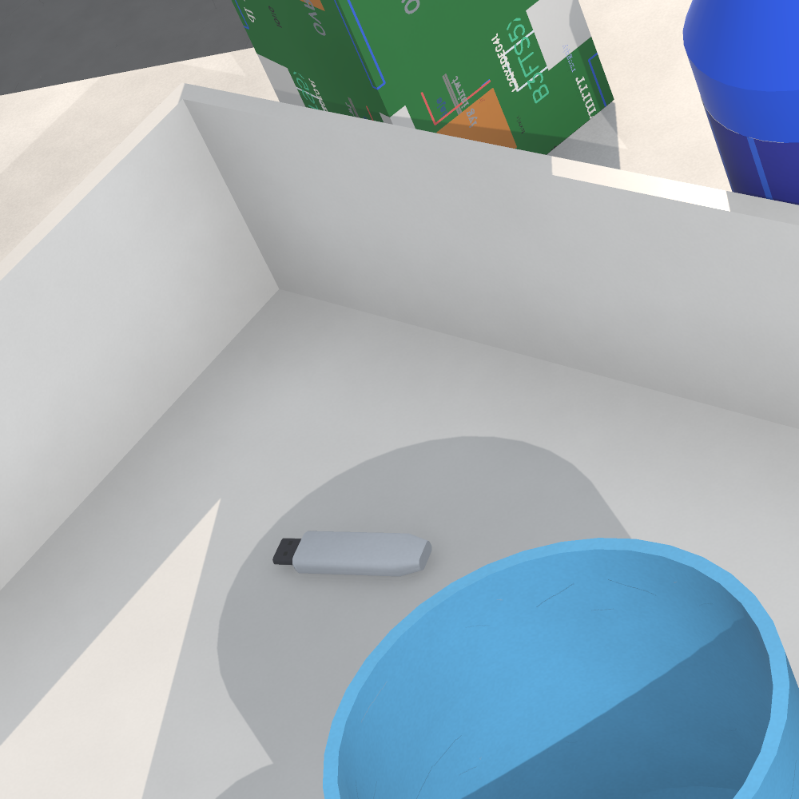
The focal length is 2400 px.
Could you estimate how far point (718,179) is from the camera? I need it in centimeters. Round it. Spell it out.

Sixty-eight centimetres.

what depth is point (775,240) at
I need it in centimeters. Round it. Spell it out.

Fifty-four centimetres.

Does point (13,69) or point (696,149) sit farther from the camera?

Point (13,69).

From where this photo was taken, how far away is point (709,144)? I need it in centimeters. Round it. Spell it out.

Sixty-nine centimetres.

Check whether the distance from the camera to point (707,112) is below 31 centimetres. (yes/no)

No.

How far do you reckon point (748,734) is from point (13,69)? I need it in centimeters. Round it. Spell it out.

Two hundred five centimetres.

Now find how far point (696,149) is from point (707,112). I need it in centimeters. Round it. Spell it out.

Fourteen centimetres.

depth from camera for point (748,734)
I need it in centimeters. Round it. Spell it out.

Forty-nine centimetres.

